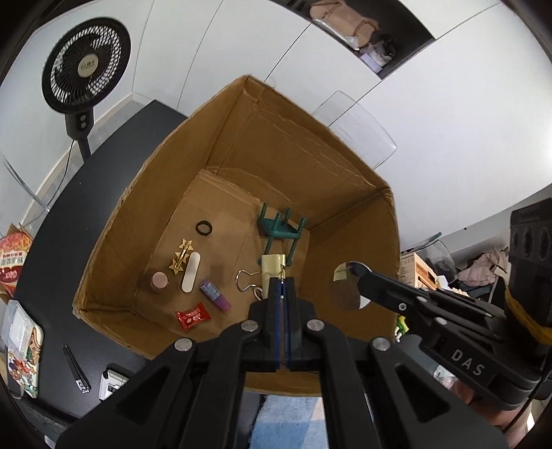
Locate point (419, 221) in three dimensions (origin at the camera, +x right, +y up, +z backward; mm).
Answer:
(1124, 53, -1460)

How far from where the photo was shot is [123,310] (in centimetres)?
18.4

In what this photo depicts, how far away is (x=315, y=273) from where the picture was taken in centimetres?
36.8

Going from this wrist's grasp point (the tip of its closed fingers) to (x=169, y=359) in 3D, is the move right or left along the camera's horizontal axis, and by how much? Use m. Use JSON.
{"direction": "left", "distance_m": 0.039}

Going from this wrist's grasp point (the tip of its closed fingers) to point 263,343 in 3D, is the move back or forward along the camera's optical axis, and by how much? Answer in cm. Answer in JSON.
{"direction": "back", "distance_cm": 5.5}

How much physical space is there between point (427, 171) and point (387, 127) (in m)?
0.415

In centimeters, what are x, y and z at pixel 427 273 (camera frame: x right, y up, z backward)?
(55.0, -16.8, -64.2)

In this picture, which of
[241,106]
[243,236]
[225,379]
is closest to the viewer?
[225,379]

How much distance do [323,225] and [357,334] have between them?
0.776ft

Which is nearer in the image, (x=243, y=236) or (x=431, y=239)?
(x=243, y=236)

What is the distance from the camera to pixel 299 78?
0.836 metres

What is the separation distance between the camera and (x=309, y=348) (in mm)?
71

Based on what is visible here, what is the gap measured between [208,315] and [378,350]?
0.890 ft

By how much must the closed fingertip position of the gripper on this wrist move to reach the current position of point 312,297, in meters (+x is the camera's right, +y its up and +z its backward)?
(0.053, -0.081, -0.209)

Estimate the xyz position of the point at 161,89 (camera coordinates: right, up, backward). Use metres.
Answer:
(-0.746, 0.871, -0.960)

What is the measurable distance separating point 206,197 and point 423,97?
3.506 ft

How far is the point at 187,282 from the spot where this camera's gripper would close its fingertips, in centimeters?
20.6

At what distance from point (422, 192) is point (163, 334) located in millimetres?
1549

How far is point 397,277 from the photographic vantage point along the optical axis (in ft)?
0.721

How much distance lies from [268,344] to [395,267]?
212 millimetres

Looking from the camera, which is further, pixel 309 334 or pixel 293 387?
pixel 293 387

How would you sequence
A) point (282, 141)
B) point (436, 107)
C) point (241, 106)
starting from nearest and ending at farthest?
point (241, 106)
point (282, 141)
point (436, 107)

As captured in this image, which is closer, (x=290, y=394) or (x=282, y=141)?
(x=290, y=394)

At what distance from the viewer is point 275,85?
890mm

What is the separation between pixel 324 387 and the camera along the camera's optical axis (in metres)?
0.055

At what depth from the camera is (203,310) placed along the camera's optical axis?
0.275m

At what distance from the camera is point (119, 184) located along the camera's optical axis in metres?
0.279
